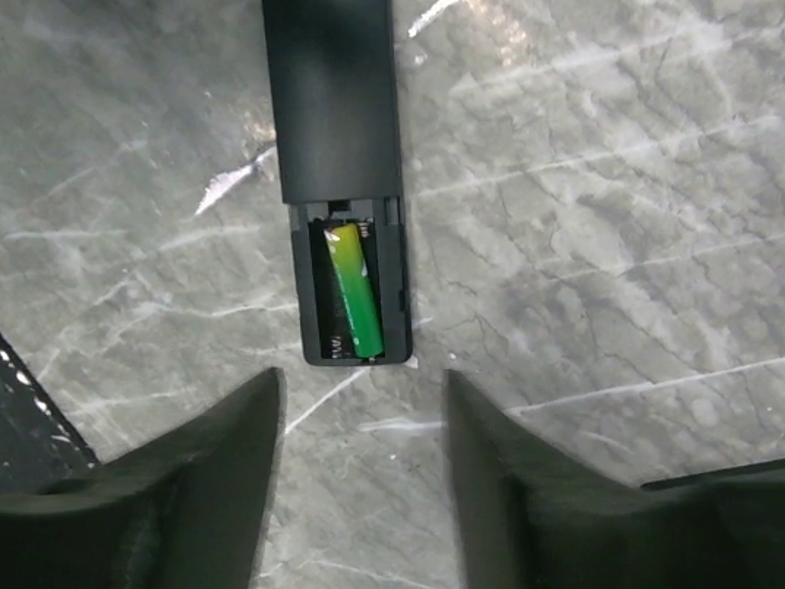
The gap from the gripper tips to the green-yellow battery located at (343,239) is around 5.2 cm.
